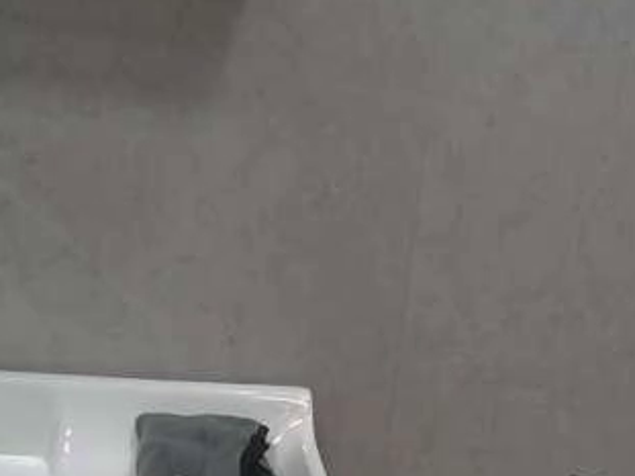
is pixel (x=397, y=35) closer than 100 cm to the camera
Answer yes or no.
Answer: Yes
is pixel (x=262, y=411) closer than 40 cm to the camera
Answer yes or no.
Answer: No
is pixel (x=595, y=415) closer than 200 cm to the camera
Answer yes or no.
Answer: Yes
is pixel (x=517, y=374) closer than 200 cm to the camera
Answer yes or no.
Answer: Yes
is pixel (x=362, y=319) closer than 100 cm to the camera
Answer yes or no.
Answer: Yes
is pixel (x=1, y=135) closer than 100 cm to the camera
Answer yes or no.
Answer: Yes
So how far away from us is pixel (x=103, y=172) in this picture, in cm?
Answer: 68.7 cm
